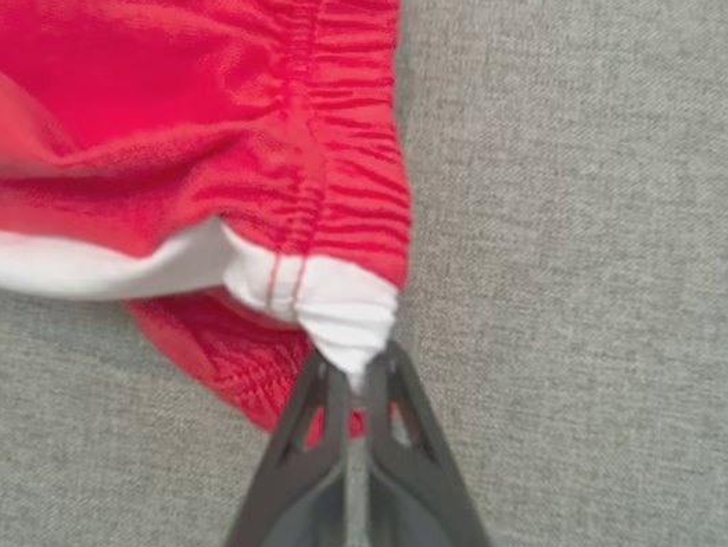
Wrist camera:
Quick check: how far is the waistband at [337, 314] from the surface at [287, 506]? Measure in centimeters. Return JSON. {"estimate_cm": 3.3}
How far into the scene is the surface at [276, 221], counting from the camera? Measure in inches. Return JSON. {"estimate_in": 3.9}
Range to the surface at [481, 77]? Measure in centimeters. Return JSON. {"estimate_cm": 15.3}
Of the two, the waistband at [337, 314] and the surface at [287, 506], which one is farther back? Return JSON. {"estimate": "waistband at [337, 314]"}
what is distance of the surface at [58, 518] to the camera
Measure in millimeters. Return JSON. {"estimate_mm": 140}
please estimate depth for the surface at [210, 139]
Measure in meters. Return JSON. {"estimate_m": 0.100}
